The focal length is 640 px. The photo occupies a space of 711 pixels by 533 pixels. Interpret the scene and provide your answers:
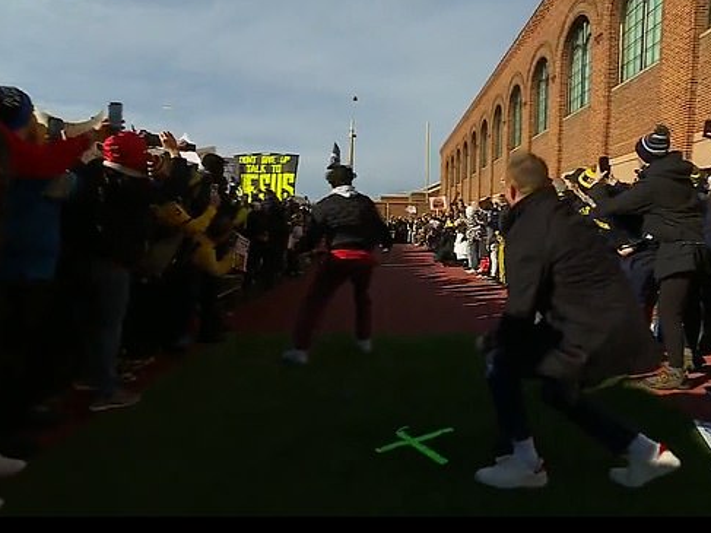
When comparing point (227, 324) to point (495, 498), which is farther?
point (227, 324)

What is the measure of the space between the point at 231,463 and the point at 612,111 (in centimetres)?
1762

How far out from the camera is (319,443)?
3.85m

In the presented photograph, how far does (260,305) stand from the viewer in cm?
1024

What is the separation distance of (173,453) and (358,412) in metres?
1.31

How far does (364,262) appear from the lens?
6274 millimetres

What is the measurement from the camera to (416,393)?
495 cm

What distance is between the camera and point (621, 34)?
17.9m

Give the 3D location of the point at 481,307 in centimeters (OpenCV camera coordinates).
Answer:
(199, 65, 1010)

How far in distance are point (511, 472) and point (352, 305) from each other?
6857 mm

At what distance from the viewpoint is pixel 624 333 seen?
297 centimetres

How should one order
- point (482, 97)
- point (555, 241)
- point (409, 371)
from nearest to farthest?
point (555, 241) < point (409, 371) < point (482, 97)

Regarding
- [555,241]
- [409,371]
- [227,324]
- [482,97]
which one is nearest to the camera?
[555,241]

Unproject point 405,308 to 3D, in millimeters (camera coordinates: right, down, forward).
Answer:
(769, 656, 9893)

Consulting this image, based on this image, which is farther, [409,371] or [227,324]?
[227,324]

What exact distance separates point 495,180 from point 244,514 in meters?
34.5

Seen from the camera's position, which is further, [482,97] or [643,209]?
[482,97]

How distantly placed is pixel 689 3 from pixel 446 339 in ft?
35.9

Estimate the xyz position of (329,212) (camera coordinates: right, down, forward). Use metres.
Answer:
(-0.25, -0.53, 6.28)

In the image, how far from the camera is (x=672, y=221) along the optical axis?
4.79 m

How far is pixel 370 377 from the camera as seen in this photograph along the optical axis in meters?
5.47

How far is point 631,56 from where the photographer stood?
17279 millimetres

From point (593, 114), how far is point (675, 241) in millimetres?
15789
